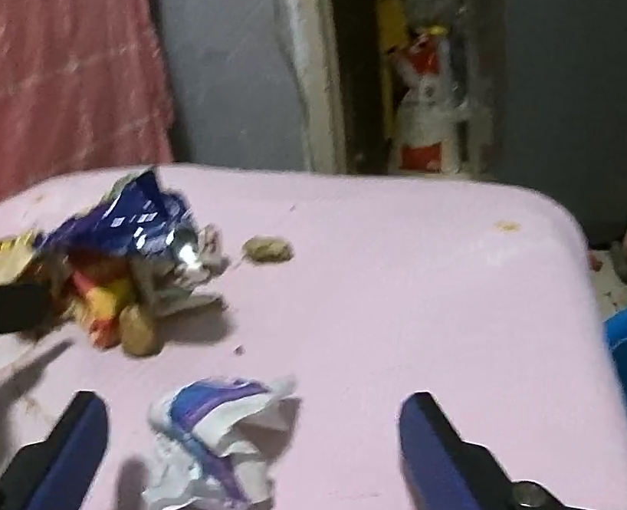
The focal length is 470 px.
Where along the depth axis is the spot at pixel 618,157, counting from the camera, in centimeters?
Around 96.0 cm.
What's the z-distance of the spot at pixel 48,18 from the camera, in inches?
Around 16.7 in.
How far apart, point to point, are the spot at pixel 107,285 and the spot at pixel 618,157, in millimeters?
Around 1172 mm.
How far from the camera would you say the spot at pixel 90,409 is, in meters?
Around 0.094 m.
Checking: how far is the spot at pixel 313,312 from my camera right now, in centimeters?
Around 19.6 cm.
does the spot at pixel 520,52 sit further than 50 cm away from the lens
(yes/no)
Yes.
